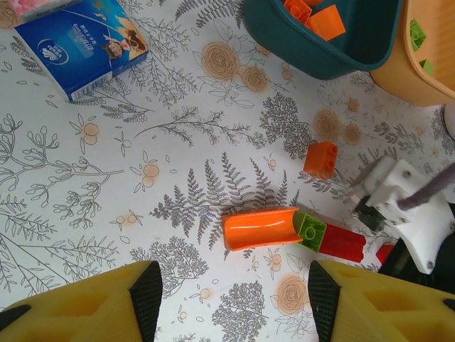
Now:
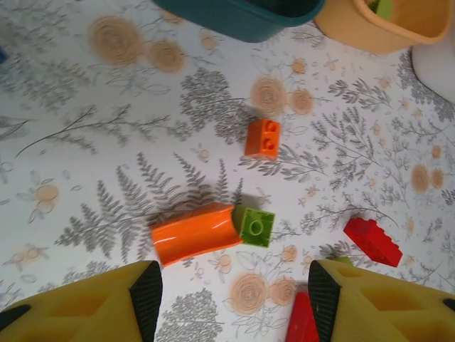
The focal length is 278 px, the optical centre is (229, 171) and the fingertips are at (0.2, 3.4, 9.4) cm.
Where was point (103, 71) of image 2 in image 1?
[207, 82]
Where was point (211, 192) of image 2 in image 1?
[273, 197]
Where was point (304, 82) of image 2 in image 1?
[356, 119]
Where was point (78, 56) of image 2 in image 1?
[192, 68]
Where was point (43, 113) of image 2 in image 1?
[160, 107]
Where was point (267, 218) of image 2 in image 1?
[319, 227]
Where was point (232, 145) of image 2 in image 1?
[294, 160]
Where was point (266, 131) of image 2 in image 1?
[328, 152]
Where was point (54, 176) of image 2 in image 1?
[158, 158]
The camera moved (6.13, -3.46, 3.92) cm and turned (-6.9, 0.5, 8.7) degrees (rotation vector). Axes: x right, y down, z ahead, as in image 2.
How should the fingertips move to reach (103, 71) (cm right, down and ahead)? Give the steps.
In image 1: (207, 82)
Lens distortion: small
Corrected for the turn = (207, 82) rotated by (6.9, -0.5, -8.7) degrees = (187, 48)
Parallax in x = 187 - 103 = 84 px
Pixels from centre = 187 - 229 = -42 px
Depth = (focal length * move right - pixels from centre * move ahead) / parallax = (278 * 6.13 - (-42) * 3.92) / 84 = (1704.14 - (-164.64)) / 84 = 1868.78 / 84 = 22.2 cm
Right of the camera: about -10.2 cm
Down from the camera: about -8.0 cm
Offset = (right, down, depth) - fingertips = (-10.2, -8.0, 22.2) - (0.2, 3.4, 9.4) = (-10.4, -11.4, 12.8) cm
Between the fingers? no
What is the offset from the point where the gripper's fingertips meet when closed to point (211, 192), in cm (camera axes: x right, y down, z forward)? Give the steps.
In image 1: (273, 197)
Lens distortion: small
Corrected for the turn = (273, 197) rotated by (6.9, -0.5, -8.7) degrees = (271, 157)
Parallax in x = 271 - 211 = 60 px
Pixels from centre = 271 - 229 = 42 px
Depth = (focal length * move right - pixels from centre * move ahead) / parallax = (278 * 6.13 - 42 * 3.92) / 60 = (1704.14 - 164.64) / 60 = 1539.5 / 60 = 25.7 cm
Right of the camera = (x - centre x) * depth / focal length = (211 - 229) * 25.7 / 278 = -1.7 cm
Down from the camera = (y - centre y) * depth / focal length = (192 - 171) * 25.7 / 278 = 1.9 cm
Offset = (right, down, depth) - fingertips = (-1.7, 1.9, 25.7) - (0.2, 3.4, 9.4) = (-1.9, -1.5, 16.3) cm
Between the fingers? no
